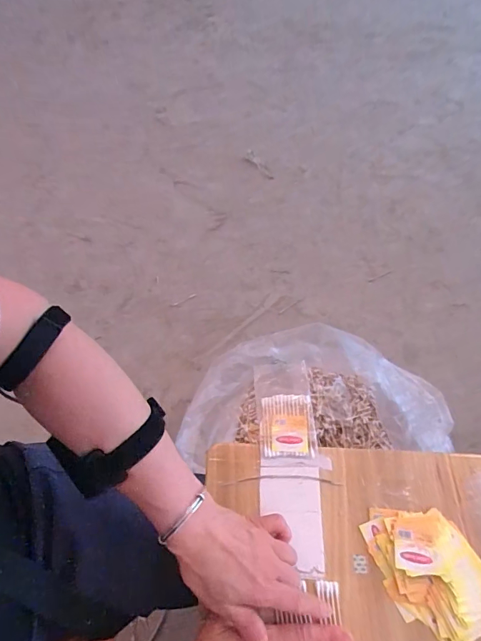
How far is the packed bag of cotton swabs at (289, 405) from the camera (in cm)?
48.6
